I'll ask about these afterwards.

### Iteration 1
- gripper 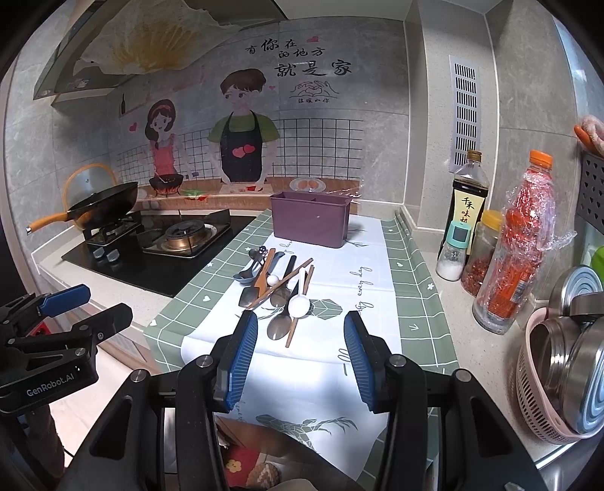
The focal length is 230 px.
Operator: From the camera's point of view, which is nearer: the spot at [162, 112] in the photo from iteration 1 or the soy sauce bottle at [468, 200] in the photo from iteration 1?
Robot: the soy sauce bottle at [468, 200] in the photo from iteration 1

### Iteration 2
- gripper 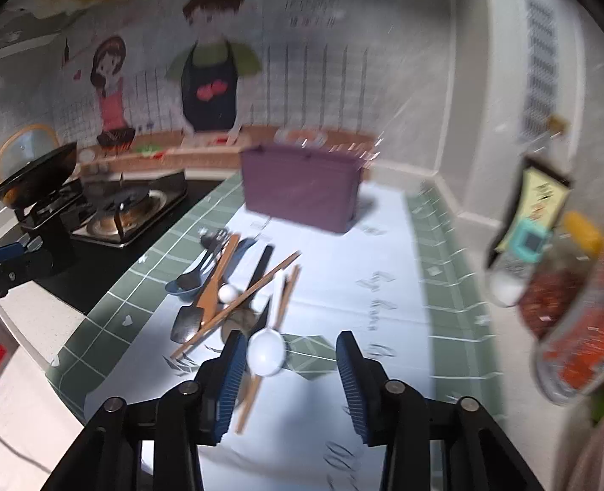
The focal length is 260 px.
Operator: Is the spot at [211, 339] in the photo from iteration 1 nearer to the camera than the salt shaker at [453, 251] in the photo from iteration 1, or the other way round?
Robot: the spot at [211, 339] in the photo from iteration 1
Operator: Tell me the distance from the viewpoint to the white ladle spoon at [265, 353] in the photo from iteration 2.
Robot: about 0.208 m
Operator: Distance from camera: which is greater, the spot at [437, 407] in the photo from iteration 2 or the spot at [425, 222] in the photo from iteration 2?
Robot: the spot at [425, 222] in the photo from iteration 2
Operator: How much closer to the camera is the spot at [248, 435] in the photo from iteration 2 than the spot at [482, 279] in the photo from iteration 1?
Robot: 0.184 m
